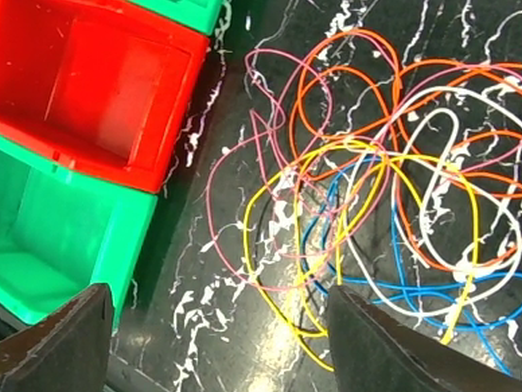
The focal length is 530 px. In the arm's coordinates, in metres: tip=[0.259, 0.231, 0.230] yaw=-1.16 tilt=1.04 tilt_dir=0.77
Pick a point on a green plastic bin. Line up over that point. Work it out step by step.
Green plastic bin: pixel (35, 231)
Where the gripper would land: (396, 277)
Offset right in the image ≈ -0.332 m
Offset up in the image ≈ 0.042 m
Image right, in the arm's axes = (cos(yaw), sin(yaw)) = (cos(-1.16), sin(-1.16)) = (0.399, -0.917)
Image up, in the arm's axes = (-sin(yaw), cos(yaw)) = (0.917, 0.399)
Move = offset right × image right + offset up × image up = -0.332 × (0.399, -0.917) + 0.042 × (0.917, 0.399) = (-0.094, 0.321) m
New position = tip + move = (0.259, 0.231) + (-0.094, 0.321) = (0.165, 0.552) m
Distance to move = √((-0.094)² + 0.321²) = 0.334 m
Lined up before the move (within 0.02 m)? 0.334 ≥ 0.02, so no
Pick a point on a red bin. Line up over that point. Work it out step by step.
Red bin: pixel (82, 76)
Where the gripper would land: (396, 277)
Offset right in the image ≈ -0.266 m
Offset up in the image ≈ 0.178 m
Image right, in the arm's axes = (cos(yaw), sin(yaw)) = (cos(-1.16), sin(-1.16)) = (0.399, -0.917)
Image up, in the arm's axes = (-sin(yaw), cos(yaw)) = (0.917, 0.399)
Move = offset right × image right + offset up × image up = -0.266 × (0.399, -0.917) + 0.178 × (0.917, 0.399) = (0.057, 0.315) m
New position = tip + move = (0.259, 0.231) + (0.057, 0.315) = (0.316, 0.546) m
Distance to move = √(0.057² + 0.315²) = 0.320 m
Lined up before the move (within 0.02 m)? 0.320 ≥ 0.02, so no
